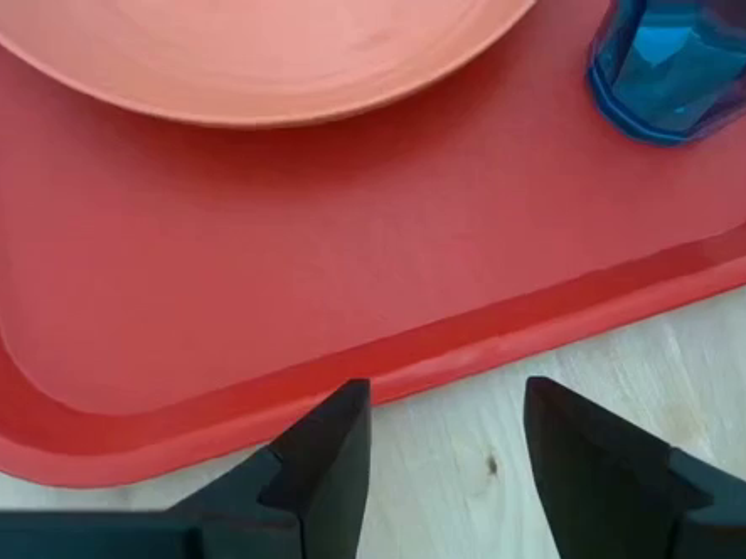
Give the horizontal offset in the image from the fingertips to the tray at pixel (152, 275). In inches, please. No need to be exact. Number only. Use signs: + is right.
-4

To grab the plate at pixel (246, 64), do I steer left or right?
left

After going 8 inches forward, am I still short of the plate at pixel (246, 64)?
no

Along the approach vector, what's the offset from the TCP to the tray at pixel (152, 275)? In inches, please. No need to be exact. Number only.
3

In the wrist camera image, does the gripper need to move up or down to point straight at the plate at pixel (246, 64)?
up

